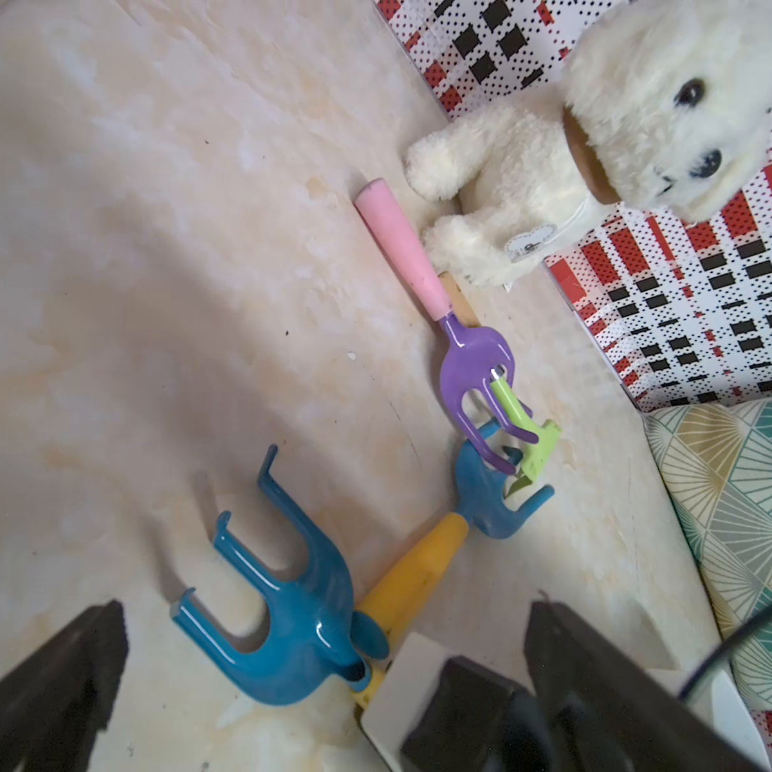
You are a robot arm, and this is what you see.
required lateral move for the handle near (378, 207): right
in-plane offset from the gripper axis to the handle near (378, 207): right: 4 cm, then up: 5 cm
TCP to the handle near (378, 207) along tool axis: 26 cm
